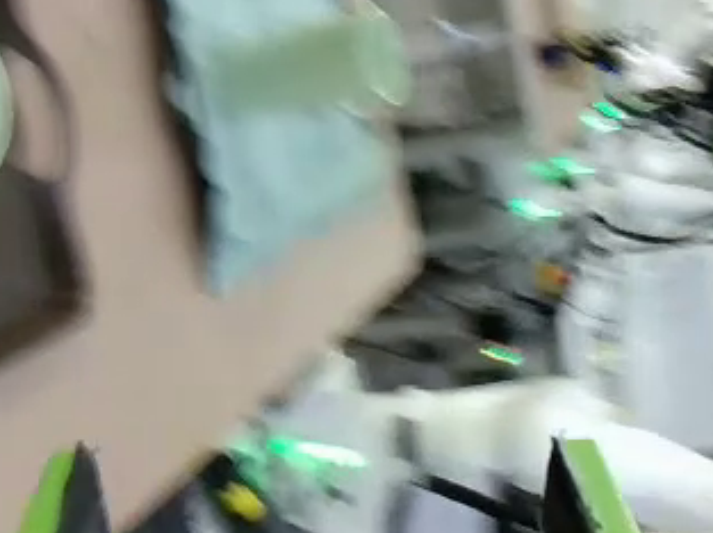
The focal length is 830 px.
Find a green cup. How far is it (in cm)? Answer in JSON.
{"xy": [345, 60], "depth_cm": 69.4}
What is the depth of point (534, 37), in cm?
243.3
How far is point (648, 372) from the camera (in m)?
2.702
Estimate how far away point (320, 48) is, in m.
0.702
